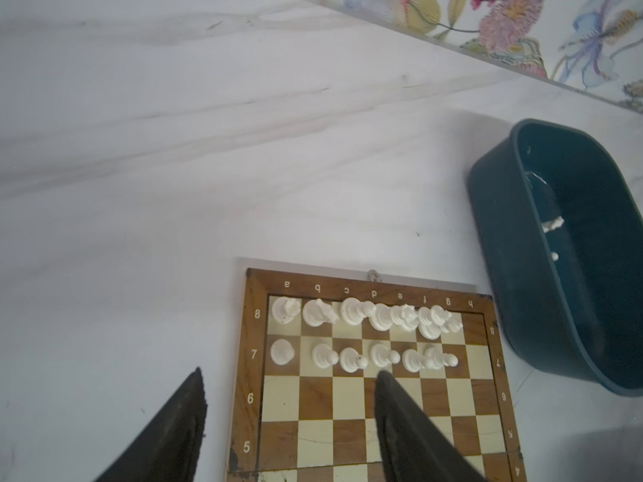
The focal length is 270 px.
Q: Euclidean distance, fingertips → the board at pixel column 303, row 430?
A: 11.6 cm
